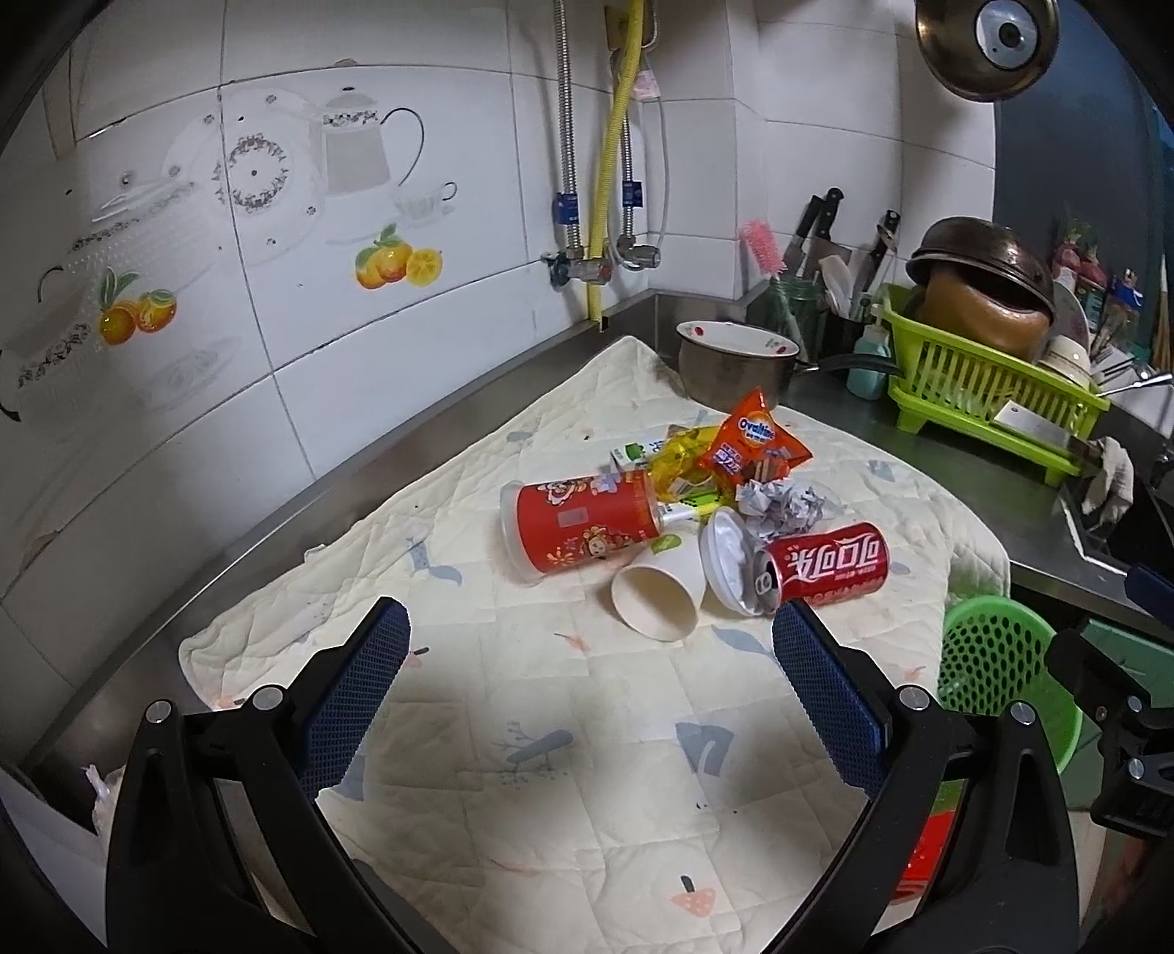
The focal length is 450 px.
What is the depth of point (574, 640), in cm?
34.7
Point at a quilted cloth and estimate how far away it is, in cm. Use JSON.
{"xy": [556, 780], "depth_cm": 25.2}
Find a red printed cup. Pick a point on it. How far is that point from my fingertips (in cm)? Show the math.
Where the fingertips would meet: at (590, 592), depth ≈ 13.1 cm
Red printed cup: at (556, 525), depth ≈ 34.9 cm
Ahead = object depth - fingertip depth = 34.9 - 13.1 = 21.8 cm
Right of the fingertips ≈ -2.7 cm
Down from the fingertips ≈ 0.5 cm
Distance = sqrt(ahead^2 + right^2 + down^2) = sqrt(21.8^2 + (-2.7)^2 + 0.5^2) = 22.0 cm
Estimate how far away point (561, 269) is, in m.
0.541
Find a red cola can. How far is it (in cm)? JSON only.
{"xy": [841, 564], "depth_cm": 31.2}
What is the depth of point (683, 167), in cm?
60.5
